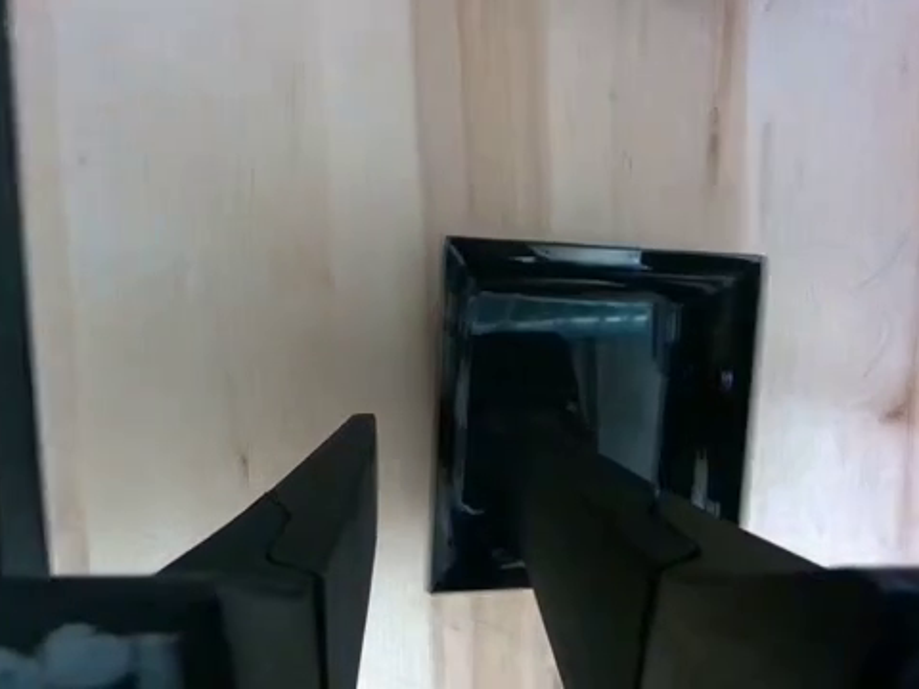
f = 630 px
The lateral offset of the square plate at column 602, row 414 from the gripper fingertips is 3cm right.
